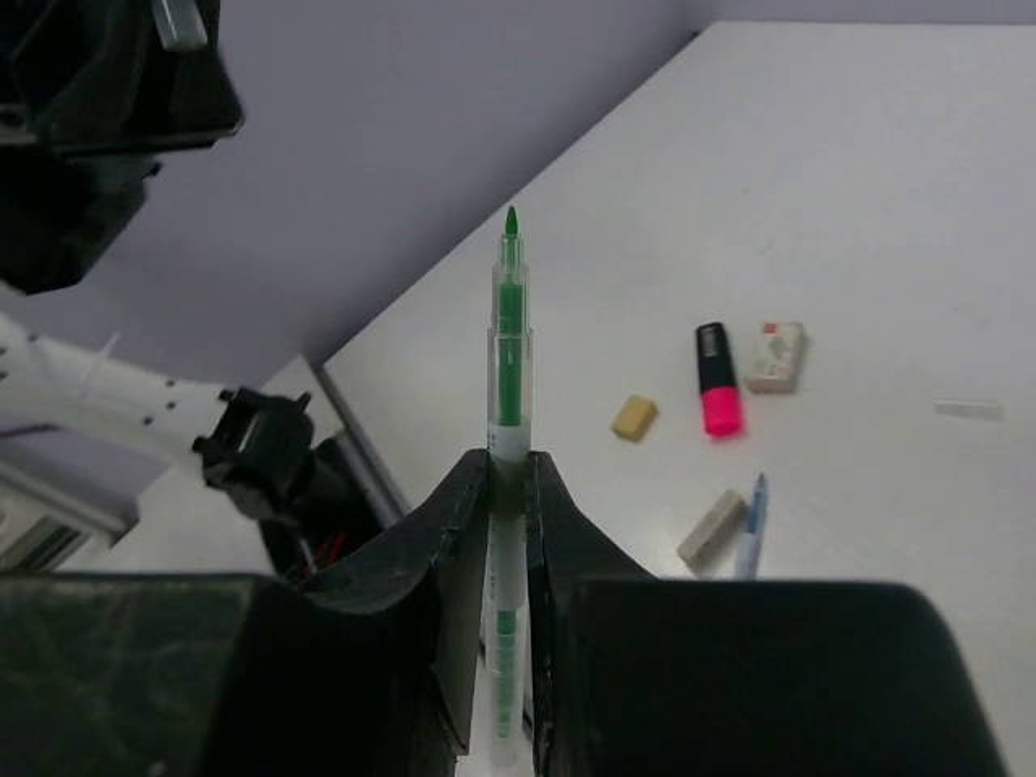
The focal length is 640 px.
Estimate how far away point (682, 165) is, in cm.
68.0
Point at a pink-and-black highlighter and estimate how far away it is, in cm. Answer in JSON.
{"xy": [717, 381], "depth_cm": 46.6}
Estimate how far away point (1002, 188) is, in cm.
46.8
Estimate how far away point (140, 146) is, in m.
0.21
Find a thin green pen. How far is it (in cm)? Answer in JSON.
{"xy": [509, 436], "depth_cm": 13.9}
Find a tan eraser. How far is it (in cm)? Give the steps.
Pixel: (632, 424)
Endpoints: (621, 438), (647, 400)
Size in the image = √((647 − 621)² + (438 − 400)²) = 46 px
True size ≈ 3.5 cm
Distance from the camera = focal length × true size ÷ size in the image = 640 × 3.5 ÷ 46 = 48.7 cm
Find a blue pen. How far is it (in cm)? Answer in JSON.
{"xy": [753, 534], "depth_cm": 39.6}
